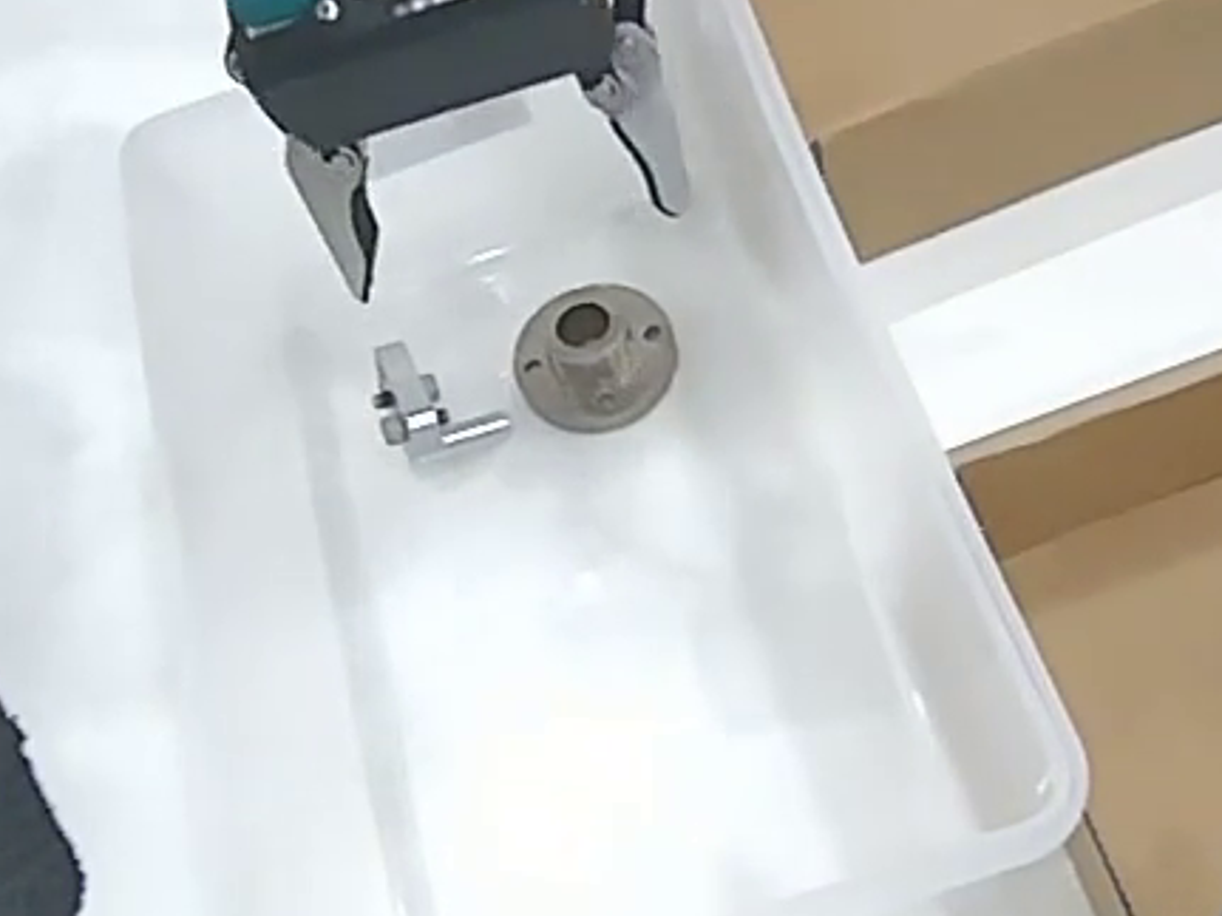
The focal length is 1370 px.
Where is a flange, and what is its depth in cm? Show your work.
Location: (579, 355)
Edges: (523, 396), (668, 323)
Apparent span = sqrt((668 - 523)^2 + (396 - 323)^2) = 162 px
Physical span: about 5.4 cm
Depth = focal length * physical span / apparent span = 1370 * 5.4 / 162 = 45.7 cm
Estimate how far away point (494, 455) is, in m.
0.452
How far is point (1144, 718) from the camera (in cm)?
38.2
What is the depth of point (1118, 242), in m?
0.448
